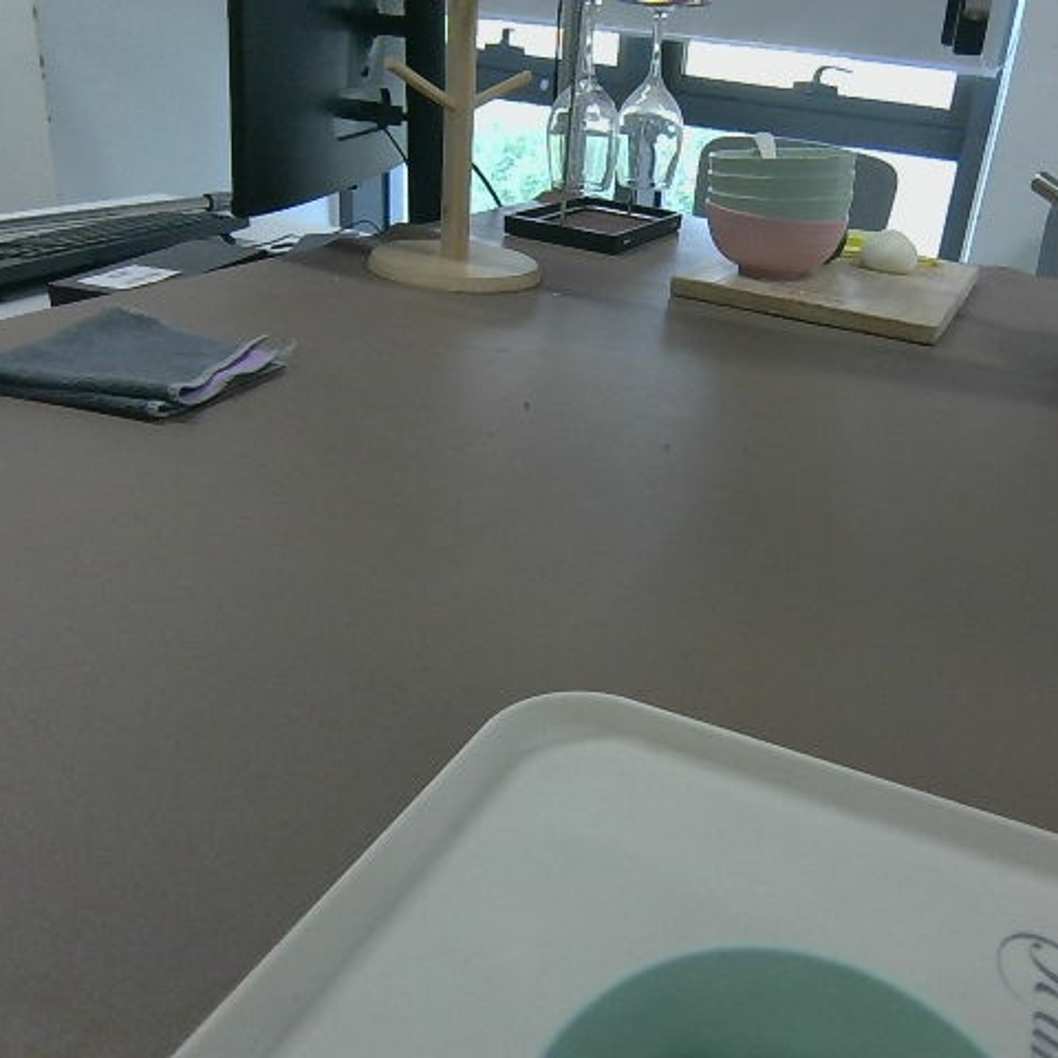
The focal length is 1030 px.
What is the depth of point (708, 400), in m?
0.649
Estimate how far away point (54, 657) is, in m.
0.336
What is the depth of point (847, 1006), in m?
0.240
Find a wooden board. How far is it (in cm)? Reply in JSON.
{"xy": [911, 307], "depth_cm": 88.6}
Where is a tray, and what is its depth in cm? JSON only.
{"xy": [602, 838], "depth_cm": 28.4}
